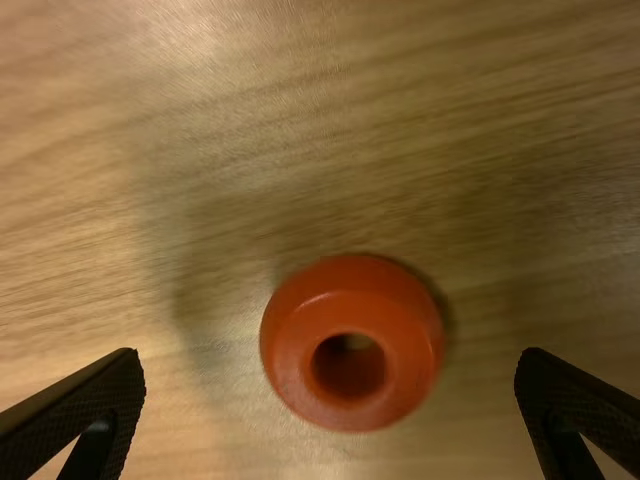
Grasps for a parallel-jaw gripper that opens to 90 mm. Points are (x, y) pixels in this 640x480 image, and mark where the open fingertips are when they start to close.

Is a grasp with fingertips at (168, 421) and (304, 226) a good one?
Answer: No

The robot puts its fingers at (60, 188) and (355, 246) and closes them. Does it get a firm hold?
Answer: No

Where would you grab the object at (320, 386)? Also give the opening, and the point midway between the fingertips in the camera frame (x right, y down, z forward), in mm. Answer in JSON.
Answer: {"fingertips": [[225, 326], [481, 328]], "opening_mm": 65, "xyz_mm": [7, 23, 99]}

